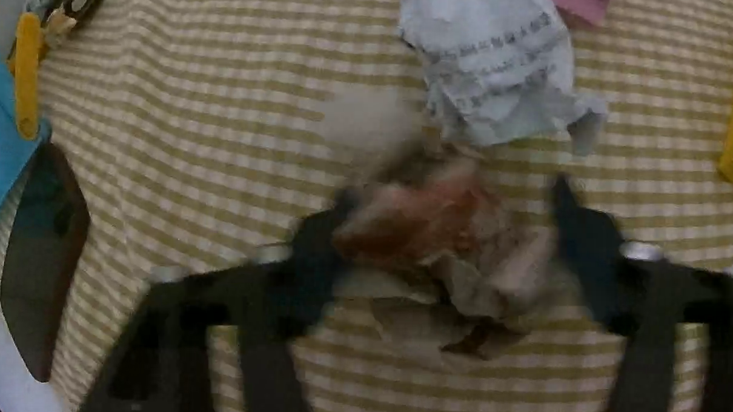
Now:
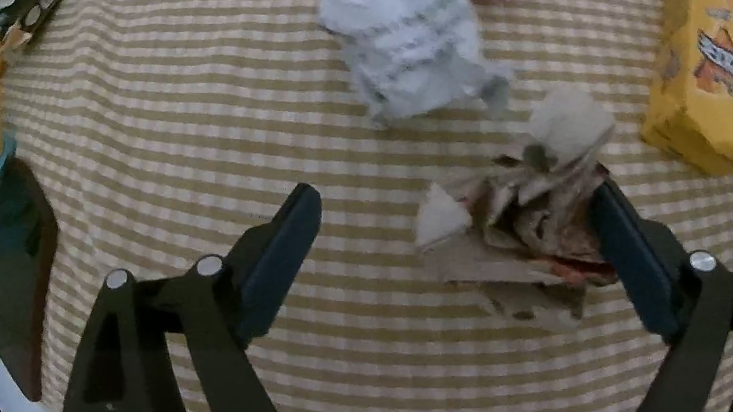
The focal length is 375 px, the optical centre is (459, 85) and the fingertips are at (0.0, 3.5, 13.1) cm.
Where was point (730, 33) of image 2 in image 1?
out of view
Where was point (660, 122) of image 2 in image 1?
out of view
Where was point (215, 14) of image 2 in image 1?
[277, 17]
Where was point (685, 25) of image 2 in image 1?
out of view
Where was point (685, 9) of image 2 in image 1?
out of view
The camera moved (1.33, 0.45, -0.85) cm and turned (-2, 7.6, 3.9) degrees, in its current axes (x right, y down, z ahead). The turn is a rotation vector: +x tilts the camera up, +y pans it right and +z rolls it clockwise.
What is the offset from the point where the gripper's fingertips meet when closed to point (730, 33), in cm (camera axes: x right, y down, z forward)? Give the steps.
Match in image 1: out of view, so can't triangulate
Depth by eye ≈ 15.7 cm
Right of the camera ≈ 14.3 cm
Down from the camera ≈ -2.8 cm
Offset = (right, down, depth) - fingertips = (14.3, -2.8, 15.7) - (0.0, 3.5, 13.1) = (14.3, -6.3, 2.6) cm
If I closed now, would that point be between the fingertips? no
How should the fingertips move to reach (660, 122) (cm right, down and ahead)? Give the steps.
Match in image 1: out of view, so can't triangulate
Depth by eye ≈ 14.8 cm
Right of the camera ≈ 8.9 cm
Down from the camera ≈ 1.6 cm
Offset = (right, down, depth) - fingertips = (8.9, 1.6, 14.8) - (0.0, 3.5, 13.1) = (8.9, -1.9, 1.7) cm
If I closed now, would that point be between the fingertips? no
